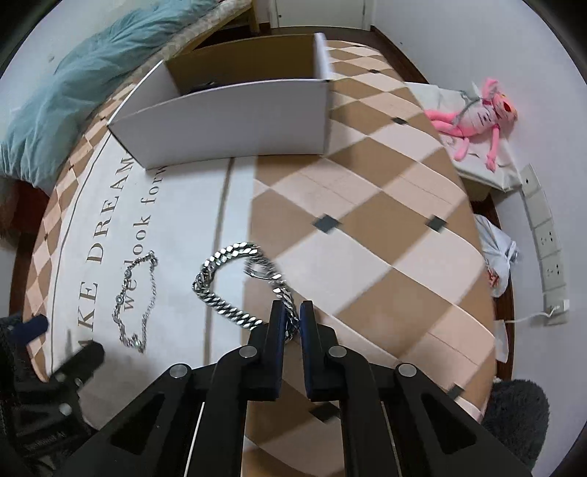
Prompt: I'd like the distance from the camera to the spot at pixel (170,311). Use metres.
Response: ~0.136 metres

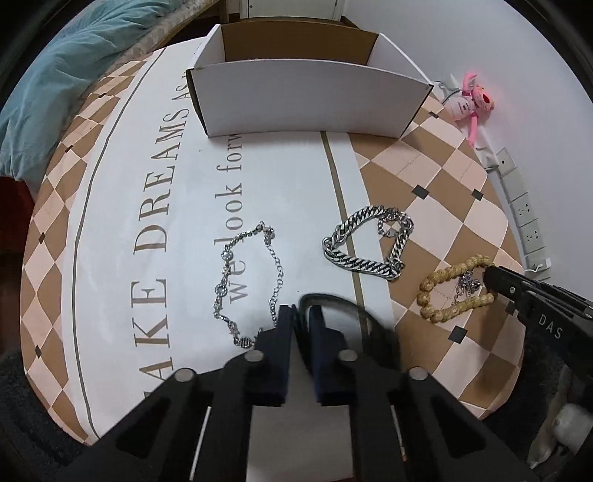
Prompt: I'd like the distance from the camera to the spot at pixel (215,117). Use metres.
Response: ~0.143 metres

